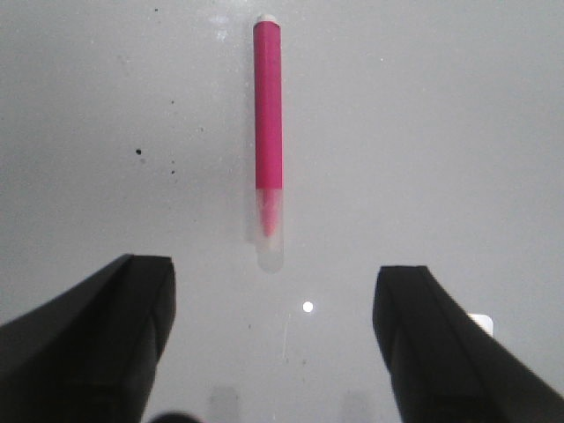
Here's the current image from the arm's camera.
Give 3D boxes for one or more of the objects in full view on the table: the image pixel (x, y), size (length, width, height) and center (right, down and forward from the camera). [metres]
- pink pen: [269, 148]; [0.139, 0.015, 0.016]; [-0.008, -0.047, 0.247] m

